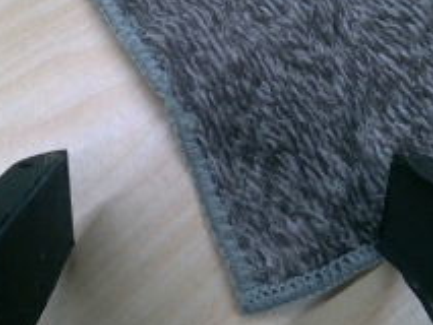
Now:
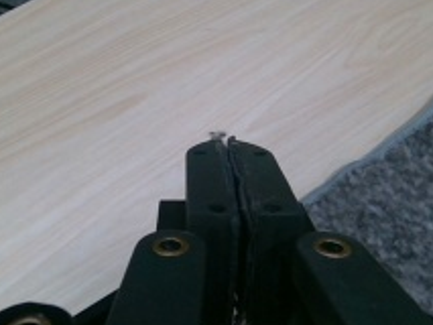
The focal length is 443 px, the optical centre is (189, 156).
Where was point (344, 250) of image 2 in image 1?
on the gripper
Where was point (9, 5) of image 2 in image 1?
out of view
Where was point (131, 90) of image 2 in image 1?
out of view
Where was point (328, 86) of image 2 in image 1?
out of view
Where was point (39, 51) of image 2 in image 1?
out of view
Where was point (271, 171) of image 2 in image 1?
on the gripper
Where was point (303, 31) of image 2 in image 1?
out of view
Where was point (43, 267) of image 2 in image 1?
out of view
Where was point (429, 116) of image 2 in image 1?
out of view
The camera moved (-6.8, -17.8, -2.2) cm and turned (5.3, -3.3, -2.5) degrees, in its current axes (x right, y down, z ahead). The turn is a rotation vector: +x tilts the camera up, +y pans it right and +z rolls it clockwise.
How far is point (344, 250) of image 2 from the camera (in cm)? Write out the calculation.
Same point in image 1: it moves with the camera, so can't triangulate
Depth by eye ≈ 7.5 cm
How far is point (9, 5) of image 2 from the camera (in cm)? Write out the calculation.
Same point in image 1: out of view, so can't triangulate
Depth by eye ≈ 116.9 cm
